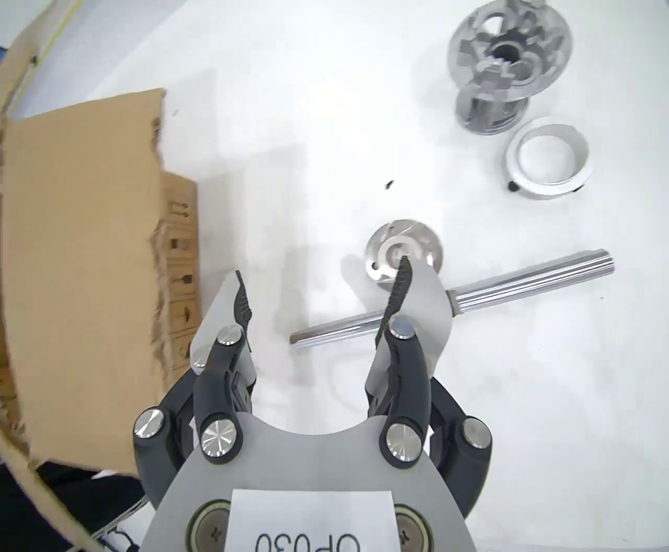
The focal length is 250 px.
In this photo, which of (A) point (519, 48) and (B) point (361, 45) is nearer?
(A) point (519, 48)

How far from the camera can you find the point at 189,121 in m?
0.30

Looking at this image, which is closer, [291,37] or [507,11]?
[507,11]

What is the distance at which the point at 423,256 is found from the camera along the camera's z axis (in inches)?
7.50

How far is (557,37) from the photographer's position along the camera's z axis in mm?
105

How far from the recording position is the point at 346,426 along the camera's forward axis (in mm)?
217

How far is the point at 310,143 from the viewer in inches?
9.17

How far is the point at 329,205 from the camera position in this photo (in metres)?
0.23

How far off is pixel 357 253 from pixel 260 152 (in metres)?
0.15

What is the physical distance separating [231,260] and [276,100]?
0.17 m

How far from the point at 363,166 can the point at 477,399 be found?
20.1 cm

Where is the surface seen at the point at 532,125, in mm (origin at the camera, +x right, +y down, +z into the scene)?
(136, -91, 152)

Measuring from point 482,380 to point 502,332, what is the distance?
38 millimetres

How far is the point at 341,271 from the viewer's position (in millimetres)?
221

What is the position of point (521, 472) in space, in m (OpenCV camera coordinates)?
(0.141, 0.147, 0.161)

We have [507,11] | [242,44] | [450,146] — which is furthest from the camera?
[242,44]

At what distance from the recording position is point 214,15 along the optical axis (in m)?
0.29

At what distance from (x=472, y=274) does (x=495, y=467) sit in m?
0.14

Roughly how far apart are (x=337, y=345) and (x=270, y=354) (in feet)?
0.24

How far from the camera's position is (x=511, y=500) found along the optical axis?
6.41 inches

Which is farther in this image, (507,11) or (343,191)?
(343,191)

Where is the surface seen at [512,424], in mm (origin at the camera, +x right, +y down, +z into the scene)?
(133, 112, 165)

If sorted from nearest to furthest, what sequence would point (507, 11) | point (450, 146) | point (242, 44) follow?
1. point (507, 11)
2. point (450, 146)
3. point (242, 44)
